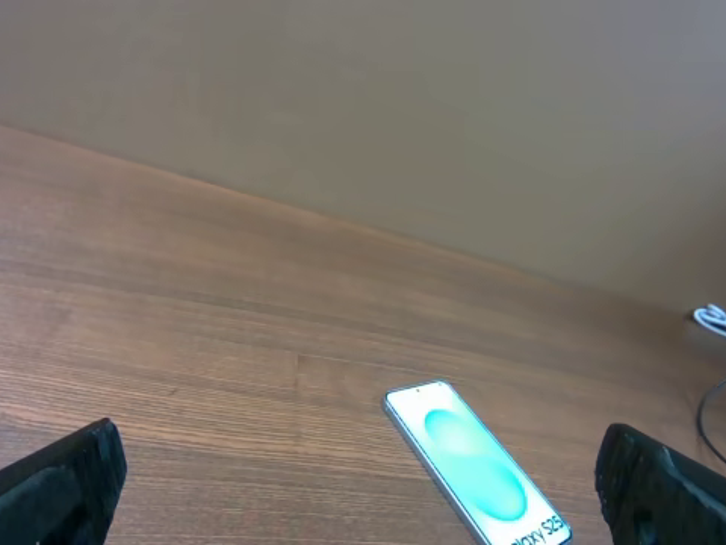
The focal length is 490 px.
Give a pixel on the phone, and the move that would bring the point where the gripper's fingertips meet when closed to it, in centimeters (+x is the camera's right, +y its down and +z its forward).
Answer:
(477,473), offset (7.9, 10.5, 24.2)

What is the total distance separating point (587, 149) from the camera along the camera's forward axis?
63.9cm

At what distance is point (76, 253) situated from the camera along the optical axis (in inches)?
15.44

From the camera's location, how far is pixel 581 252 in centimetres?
73.0

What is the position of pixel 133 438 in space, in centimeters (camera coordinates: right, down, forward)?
(-12.9, 9.3, 27.5)

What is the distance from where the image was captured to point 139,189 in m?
0.518

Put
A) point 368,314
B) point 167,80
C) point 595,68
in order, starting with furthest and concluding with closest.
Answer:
point 595,68 → point 167,80 → point 368,314

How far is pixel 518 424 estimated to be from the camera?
0.410 metres

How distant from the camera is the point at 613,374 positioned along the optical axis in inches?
21.69

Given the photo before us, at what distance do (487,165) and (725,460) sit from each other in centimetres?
41.2

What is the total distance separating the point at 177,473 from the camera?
26.7cm

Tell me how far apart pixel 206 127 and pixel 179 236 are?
160mm

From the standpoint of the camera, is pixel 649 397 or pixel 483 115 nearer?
pixel 649 397

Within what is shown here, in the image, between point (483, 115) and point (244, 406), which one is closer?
point (244, 406)

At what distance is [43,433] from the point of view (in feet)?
0.848

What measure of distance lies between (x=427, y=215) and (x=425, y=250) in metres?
0.047

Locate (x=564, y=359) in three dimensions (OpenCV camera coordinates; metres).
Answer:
(0.223, 0.096, 0.537)

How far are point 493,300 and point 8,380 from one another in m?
0.485
